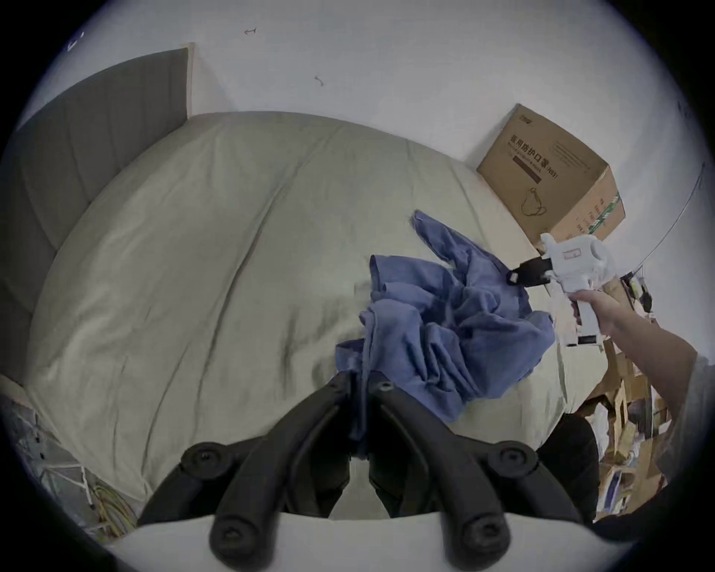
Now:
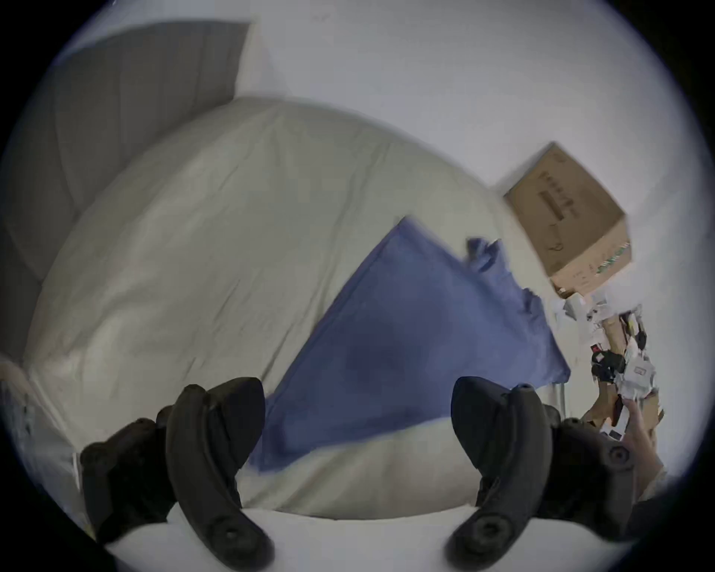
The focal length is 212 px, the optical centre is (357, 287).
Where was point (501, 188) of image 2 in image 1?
[472, 160]
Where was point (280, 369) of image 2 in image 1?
[192, 368]
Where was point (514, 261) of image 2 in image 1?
[488, 230]
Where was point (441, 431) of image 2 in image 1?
hidden
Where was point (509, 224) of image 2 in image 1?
[481, 195]
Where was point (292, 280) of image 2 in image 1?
[206, 281]
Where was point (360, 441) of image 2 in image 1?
hidden
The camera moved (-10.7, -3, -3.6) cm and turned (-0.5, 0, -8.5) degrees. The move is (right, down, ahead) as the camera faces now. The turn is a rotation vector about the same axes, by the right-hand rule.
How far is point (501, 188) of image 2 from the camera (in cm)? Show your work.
Same point in image 1: (472, 160)
Lens distortion: too large to triangulate
Estimated depth ≈ 96.8 cm
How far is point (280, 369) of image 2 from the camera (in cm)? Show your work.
Same point in image 1: (192, 368)
Lens distortion: too large to triangulate
Estimated depth ≈ 21.0 cm
